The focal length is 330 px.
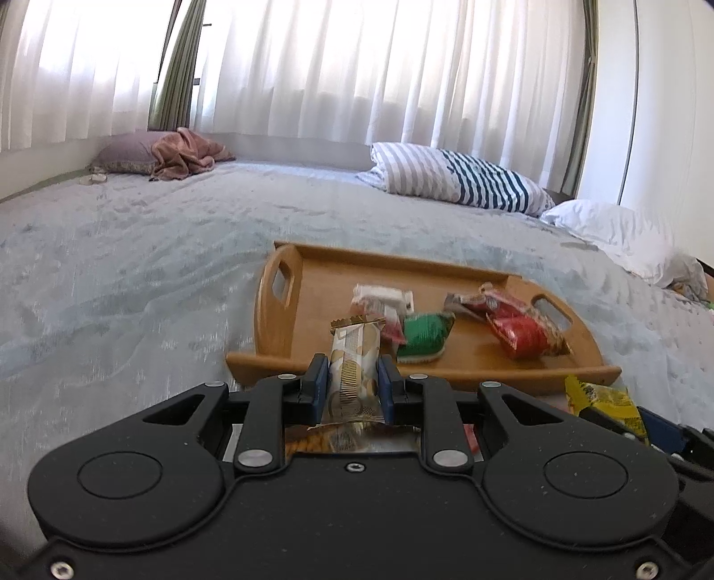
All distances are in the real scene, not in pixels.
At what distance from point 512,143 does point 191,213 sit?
5.705 feet

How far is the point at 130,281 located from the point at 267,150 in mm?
1530

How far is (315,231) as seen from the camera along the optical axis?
57.8 cm

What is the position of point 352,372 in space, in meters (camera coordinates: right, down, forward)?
(-0.001, 0.039, 0.139)

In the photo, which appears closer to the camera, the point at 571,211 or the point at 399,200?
the point at 399,200

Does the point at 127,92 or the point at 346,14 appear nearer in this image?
the point at 127,92

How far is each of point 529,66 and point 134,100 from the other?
2.066 meters

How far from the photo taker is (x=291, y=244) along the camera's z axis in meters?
0.437

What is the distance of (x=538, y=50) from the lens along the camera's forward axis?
1.397 m

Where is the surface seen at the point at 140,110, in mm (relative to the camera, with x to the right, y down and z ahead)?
(-964, -765, 1118)

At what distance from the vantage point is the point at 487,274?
47.6 cm

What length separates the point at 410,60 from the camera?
1446mm

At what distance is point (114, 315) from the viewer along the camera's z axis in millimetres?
241

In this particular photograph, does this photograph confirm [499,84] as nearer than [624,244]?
No

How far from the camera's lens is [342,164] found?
168.9 cm

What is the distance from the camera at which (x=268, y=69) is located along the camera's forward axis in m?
1.438

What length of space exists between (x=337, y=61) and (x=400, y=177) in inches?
32.03

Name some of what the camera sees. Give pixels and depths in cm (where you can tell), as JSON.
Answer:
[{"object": "blue-grey bed cover", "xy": [133, 267]}, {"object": "white pillow", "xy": [620, 233], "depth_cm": 100.7}, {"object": "wooden tray", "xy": [472, 373], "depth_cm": 23.7}, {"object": "red bag", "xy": [519, 328], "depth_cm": 29.1}, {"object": "green packet", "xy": [421, 333], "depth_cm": 28.3}, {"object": "yellow packet", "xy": [602, 398], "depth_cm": 16.2}]
